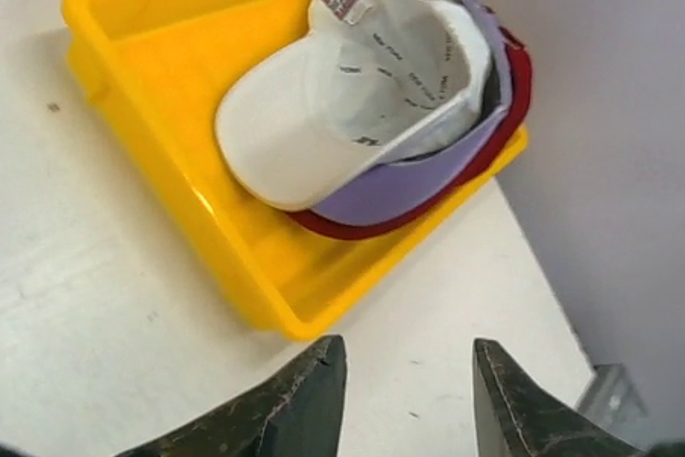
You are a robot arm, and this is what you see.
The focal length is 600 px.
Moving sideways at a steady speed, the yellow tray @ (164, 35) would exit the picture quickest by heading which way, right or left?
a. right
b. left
b.
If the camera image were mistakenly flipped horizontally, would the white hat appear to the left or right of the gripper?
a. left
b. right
b.
